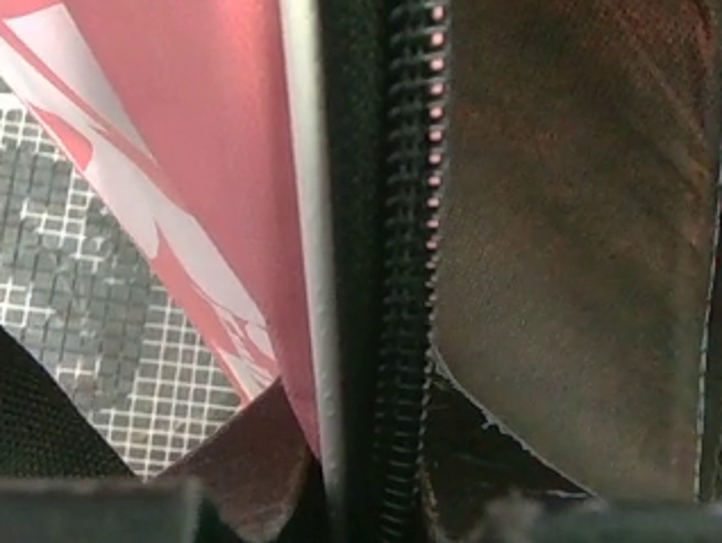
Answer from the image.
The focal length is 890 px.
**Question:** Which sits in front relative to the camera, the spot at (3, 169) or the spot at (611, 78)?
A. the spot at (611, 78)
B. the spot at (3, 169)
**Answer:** A

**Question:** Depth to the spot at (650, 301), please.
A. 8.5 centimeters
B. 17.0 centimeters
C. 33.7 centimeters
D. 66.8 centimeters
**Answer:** B

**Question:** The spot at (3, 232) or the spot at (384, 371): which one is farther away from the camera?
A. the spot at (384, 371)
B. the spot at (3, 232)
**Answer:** B

